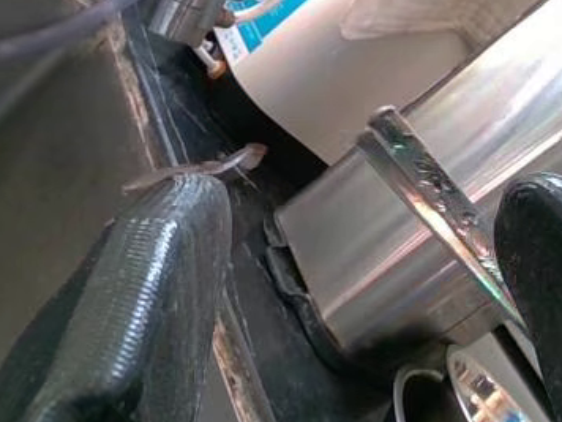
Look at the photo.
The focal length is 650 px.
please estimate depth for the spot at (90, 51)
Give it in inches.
About 15 inches
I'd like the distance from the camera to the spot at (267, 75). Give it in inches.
About 16 inches
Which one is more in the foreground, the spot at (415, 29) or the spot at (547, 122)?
The spot at (547, 122)
